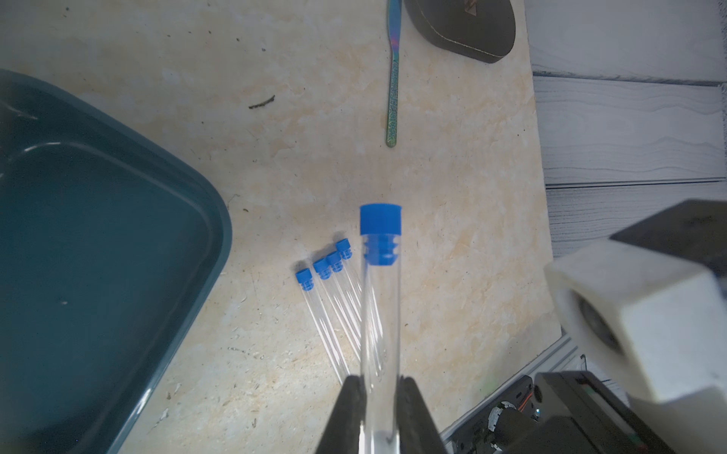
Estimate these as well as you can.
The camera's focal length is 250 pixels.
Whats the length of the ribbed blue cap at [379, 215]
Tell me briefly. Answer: I'd guess 13 millimeters.
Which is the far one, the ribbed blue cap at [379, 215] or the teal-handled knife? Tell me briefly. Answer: Looks like the teal-handled knife.
